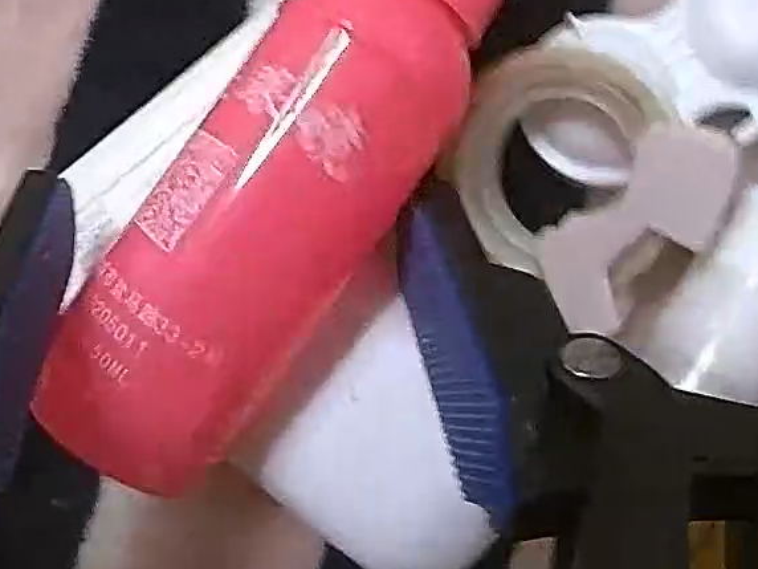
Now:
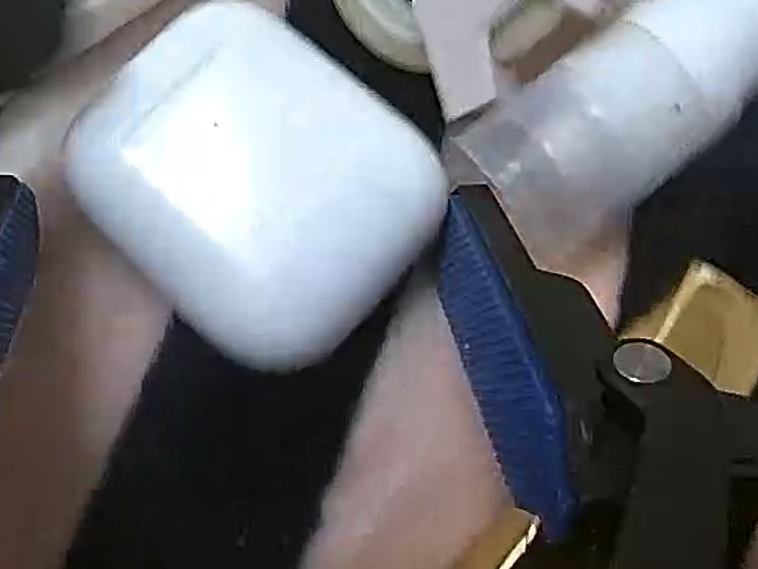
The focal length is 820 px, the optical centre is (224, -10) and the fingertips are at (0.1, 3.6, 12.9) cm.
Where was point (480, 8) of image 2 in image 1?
[599, 252]
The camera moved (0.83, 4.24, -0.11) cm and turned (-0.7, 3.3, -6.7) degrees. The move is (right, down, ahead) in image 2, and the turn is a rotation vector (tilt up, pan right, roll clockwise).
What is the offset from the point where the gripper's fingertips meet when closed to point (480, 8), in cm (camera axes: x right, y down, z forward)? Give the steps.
Match in image 1: (599, 252)
Lens distortion: too large to triangulate
Depth by eye ≈ 11.5 cm
Right of the camera = (x − centre x) × depth ÷ focal length = (480 − 224) × 11.5 ÷ 820 = 3.6 cm
Down from the camera = (y − centre y) × depth ÷ focal length = (8 − (-10)) × 11.5 ÷ 820 = 0.3 cm
From the fingertips = (right, down, depth) − fingertips = (3.6, 0.3, 11.5) − (0.1, 3.6, 12.9) = (3.5, -3.3, -1.4) cm
Between the fingers? no
